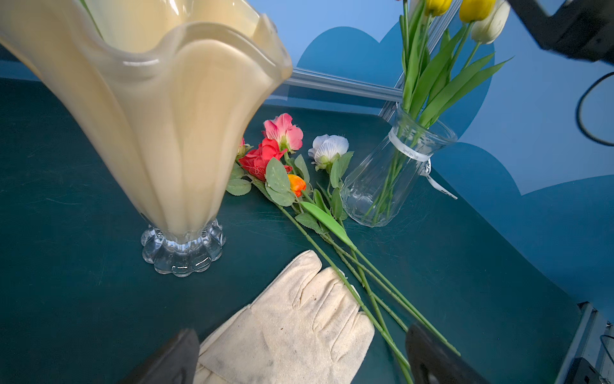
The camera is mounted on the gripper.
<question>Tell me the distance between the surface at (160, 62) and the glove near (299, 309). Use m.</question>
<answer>My estimate is 0.245 metres.</answer>
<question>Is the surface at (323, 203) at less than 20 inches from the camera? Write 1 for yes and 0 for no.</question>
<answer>1</answer>
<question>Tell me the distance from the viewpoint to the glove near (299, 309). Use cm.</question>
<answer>25.5 centimetres.</answer>
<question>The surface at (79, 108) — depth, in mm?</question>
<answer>108 millimetres, roughly.</answer>
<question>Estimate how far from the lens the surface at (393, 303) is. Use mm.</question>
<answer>It's about 310 millimetres away.</answer>
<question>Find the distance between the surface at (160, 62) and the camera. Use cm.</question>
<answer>Close to 8.1 centimetres.</answer>
